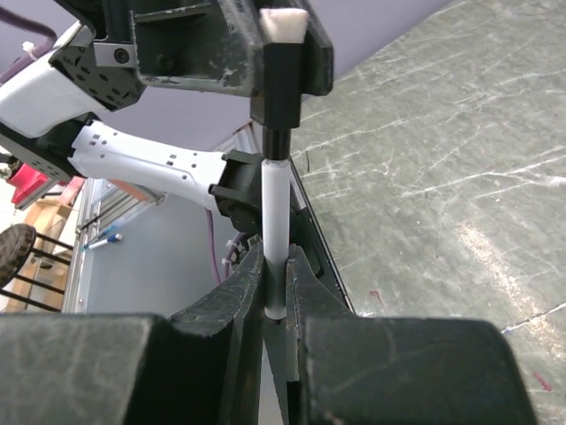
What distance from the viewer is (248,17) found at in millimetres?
88

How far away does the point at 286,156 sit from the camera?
108 mm

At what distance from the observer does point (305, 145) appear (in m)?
0.608

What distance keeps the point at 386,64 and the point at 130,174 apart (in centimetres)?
46.0

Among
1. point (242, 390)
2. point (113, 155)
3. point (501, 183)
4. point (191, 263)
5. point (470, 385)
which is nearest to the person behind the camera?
point (470, 385)

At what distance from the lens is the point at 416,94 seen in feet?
1.755

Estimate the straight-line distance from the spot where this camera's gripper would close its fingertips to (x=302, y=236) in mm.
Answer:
359

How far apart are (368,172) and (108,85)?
353 millimetres

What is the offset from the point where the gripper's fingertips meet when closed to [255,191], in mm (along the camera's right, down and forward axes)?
(-35, -41, 260)

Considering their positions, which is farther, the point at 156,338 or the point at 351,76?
the point at 351,76

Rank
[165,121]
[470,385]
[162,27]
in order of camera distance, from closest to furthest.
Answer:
[470,385], [162,27], [165,121]

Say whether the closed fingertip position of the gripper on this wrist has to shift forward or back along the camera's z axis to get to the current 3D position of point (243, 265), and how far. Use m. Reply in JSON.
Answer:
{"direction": "back", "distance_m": 0.034}

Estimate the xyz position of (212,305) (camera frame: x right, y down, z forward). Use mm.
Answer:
(-18, 22, 83)

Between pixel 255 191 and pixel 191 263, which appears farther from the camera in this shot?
pixel 191 263

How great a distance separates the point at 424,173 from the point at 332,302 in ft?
1.368

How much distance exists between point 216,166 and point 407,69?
14.51 inches

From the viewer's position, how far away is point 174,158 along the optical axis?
428 mm

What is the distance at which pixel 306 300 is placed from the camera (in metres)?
0.085

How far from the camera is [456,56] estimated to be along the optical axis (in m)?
0.533

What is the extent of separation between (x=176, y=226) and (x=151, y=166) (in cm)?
27.5

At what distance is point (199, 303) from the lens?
0.280ft

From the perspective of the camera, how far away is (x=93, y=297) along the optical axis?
70.5 cm

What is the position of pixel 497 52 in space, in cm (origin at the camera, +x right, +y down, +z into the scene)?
(30.1, -22.9, 49.7)

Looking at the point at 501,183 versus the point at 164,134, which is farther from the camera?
the point at 164,134

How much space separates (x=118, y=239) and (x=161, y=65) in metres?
0.714

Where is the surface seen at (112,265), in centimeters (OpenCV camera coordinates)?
(-37.3, 11.4, 72.7)

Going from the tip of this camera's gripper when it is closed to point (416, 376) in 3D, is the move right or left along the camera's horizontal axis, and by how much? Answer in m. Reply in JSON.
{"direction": "right", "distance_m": 0.017}
